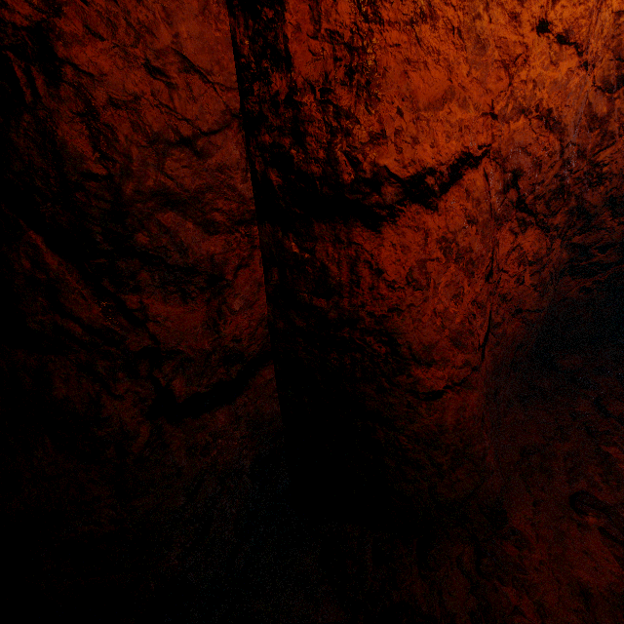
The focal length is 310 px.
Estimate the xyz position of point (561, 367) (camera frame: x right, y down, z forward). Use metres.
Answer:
(2.42, 0.53, 3.03)

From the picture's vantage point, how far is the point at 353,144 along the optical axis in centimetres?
132

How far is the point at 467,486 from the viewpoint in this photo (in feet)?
5.61

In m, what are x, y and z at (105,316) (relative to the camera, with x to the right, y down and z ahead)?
(-0.72, 0.02, 1.08)

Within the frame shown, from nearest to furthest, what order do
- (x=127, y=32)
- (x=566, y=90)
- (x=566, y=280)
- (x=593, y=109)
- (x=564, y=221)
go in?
(x=127, y=32), (x=566, y=90), (x=593, y=109), (x=564, y=221), (x=566, y=280)

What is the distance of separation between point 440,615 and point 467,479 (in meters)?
0.61

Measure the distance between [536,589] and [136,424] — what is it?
1.93 m

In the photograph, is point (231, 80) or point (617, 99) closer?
point (231, 80)

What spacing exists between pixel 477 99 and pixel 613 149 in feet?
5.37

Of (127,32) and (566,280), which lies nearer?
(127,32)

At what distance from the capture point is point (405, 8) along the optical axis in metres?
1.27

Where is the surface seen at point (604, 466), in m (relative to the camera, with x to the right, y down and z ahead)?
(1.91, 1.01, 2.04)

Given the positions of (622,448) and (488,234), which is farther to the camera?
(622,448)

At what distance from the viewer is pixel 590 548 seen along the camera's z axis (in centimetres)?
161

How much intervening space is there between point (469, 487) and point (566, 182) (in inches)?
90.6

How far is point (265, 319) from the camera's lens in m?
1.65

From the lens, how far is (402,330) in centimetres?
158

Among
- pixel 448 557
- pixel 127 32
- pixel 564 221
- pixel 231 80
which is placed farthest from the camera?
pixel 564 221

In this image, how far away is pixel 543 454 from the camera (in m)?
2.17

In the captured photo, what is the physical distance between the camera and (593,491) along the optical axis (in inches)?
74.1

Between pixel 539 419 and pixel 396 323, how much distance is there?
6.17 ft

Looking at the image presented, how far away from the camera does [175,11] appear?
104cm

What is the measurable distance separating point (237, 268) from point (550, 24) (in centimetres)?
212
